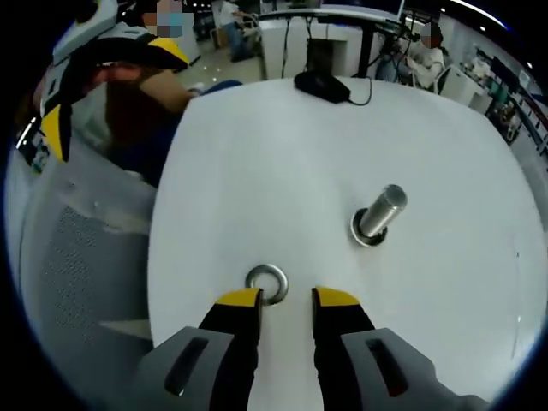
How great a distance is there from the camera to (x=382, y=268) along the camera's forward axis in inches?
5.55

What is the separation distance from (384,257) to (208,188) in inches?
7.80

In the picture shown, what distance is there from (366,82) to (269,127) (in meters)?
0.283

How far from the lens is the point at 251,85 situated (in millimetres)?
313

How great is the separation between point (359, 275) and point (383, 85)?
0.430m

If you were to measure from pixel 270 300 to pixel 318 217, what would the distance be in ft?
0.288

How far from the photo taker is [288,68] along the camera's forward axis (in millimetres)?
1502

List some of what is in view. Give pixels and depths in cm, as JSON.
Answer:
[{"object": "washer", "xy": [267, 282], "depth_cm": 14.5}]

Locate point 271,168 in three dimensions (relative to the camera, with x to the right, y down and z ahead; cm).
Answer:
(-1.0, -4.6, 20.1)

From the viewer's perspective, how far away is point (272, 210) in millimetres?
177

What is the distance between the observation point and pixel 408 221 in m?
0.159

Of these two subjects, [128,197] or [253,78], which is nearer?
[128,197]

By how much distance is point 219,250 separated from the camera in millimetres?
161

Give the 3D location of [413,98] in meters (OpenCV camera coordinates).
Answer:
(0.319, -0.264, 0.287)

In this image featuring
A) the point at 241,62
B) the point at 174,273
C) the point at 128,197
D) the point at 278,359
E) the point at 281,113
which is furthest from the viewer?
the point at 241,62

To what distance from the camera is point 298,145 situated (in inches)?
8.50

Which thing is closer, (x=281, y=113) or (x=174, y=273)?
(x=174, y=273)

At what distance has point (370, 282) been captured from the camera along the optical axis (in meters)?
0.137
